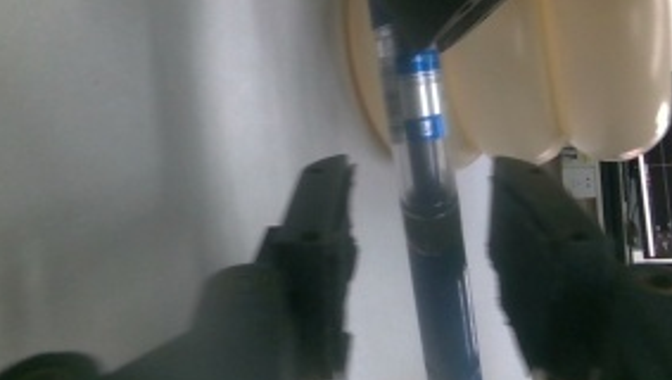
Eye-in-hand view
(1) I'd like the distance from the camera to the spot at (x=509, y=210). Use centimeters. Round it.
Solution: 8 cm.
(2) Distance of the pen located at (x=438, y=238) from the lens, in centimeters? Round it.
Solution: 9 cm.
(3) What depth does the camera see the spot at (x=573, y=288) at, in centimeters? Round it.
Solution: 7 cm.
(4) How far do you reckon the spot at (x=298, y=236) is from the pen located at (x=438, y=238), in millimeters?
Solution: 26 mm.
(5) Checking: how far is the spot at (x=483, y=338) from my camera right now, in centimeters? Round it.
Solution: 31 cm.
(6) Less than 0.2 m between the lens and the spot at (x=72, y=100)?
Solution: Yes.
